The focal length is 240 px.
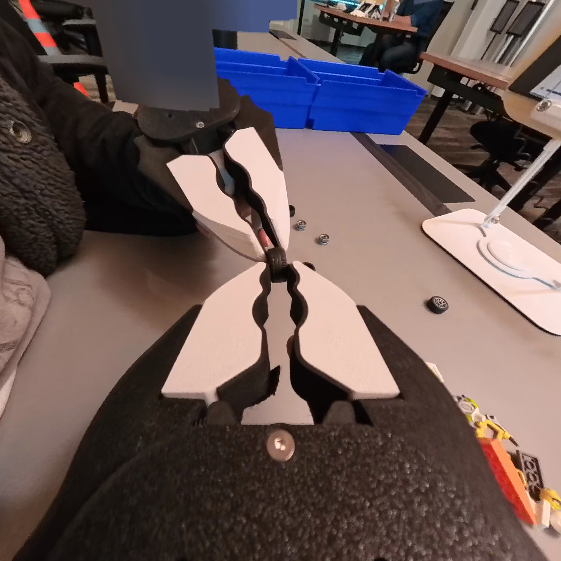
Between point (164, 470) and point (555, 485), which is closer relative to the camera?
point (164, 470)

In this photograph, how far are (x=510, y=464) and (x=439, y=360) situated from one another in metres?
0.089

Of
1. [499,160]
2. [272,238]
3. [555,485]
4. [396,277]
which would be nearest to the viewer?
[272,238]

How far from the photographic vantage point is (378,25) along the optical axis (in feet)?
7.819

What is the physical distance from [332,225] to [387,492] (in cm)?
34.9

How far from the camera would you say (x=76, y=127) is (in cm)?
23.7

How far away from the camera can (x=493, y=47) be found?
11.780ft

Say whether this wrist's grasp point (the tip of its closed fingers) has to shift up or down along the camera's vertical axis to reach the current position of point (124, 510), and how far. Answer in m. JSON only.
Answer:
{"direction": "down", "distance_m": 0.049}

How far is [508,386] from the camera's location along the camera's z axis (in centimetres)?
23.7

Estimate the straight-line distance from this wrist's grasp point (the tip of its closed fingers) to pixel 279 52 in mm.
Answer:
1139

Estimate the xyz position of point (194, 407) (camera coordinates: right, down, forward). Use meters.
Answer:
(-0.022, 0.032, 0.060)

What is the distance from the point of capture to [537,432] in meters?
0.213

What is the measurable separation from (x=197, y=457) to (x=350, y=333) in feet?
0.185

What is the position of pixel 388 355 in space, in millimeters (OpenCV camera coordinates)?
(34, 24, 74)

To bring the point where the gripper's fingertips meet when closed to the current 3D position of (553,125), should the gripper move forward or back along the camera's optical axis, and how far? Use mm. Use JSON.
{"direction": "forward", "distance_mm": 129}

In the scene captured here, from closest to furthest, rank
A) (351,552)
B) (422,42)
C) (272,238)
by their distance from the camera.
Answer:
(351,552), (272,238), (422,42)

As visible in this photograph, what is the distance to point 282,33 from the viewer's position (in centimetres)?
117.3

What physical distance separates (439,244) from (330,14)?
3.630 metres

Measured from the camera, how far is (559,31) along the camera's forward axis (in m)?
0.280

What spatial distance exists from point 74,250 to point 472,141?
418.7 cm

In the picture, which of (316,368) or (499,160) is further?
(499,160)

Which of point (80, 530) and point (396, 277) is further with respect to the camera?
point (396, 277)

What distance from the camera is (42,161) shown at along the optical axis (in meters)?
0.192

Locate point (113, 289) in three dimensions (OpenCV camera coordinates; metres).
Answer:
(-0.175, 0.009, 0.246)

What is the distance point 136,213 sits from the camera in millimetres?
294

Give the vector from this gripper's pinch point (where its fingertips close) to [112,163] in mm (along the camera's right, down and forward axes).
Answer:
(-171, -110, 95)

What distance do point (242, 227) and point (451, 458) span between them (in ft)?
0.421
